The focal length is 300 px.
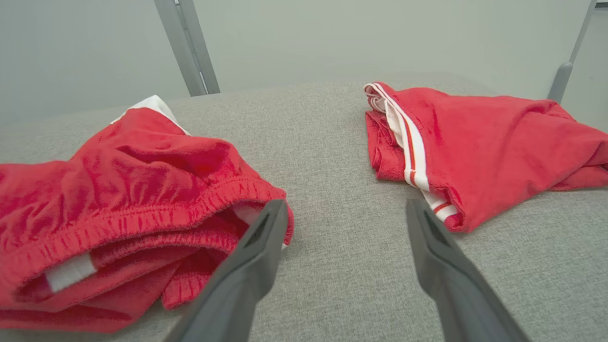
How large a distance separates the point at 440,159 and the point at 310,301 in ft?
0.490

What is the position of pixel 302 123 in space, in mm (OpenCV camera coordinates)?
(-1, -51, 328)

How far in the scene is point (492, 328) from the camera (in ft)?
0.190

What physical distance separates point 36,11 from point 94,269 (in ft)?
2.255

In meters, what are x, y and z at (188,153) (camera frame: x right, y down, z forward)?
(-0.060, -0.009, 0.161)

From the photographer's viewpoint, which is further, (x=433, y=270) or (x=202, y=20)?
(x=202, y=20)

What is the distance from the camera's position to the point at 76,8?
1.945 ft

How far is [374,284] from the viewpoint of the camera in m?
0.177

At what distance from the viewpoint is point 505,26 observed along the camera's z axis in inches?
27.46

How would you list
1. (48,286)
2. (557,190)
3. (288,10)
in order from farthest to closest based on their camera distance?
(288,10), (557,190), (48,286)

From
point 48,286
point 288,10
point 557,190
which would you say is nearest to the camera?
point 48,286

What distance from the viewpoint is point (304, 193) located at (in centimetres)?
24.2

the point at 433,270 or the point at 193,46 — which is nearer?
the point at 433,270

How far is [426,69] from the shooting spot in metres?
0.737

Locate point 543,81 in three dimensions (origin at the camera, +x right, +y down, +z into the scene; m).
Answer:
(0.702, -0.265, 0.812)

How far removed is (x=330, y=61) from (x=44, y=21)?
22.14 inches

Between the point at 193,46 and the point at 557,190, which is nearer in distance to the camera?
the point at 557,190

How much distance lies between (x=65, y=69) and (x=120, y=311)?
69.5 centimetres

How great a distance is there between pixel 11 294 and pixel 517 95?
1.069m

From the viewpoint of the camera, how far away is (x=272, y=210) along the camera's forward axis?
10.4 cm

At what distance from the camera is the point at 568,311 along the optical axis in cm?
15.1

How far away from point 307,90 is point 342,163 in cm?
16.6

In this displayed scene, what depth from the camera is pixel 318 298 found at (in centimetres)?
17.5
